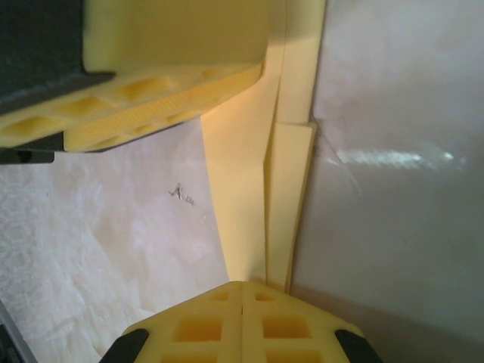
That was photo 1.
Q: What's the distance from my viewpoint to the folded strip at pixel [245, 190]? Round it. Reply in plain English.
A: The depth is 4 inches.
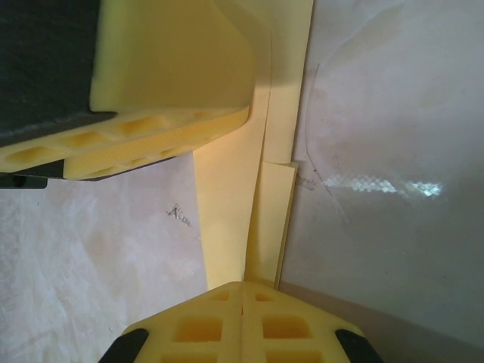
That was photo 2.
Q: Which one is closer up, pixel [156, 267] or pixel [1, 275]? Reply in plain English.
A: Going with pixel [156, 267].
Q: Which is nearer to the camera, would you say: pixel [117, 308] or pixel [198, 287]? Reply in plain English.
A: Pixel [198, 287], by the look of it.
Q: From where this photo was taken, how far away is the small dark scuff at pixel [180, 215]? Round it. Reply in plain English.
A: Depth: 5 inches.
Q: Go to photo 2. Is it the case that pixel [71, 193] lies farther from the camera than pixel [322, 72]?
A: yes
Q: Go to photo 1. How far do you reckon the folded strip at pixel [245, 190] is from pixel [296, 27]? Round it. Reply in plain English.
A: Around 2 inches.
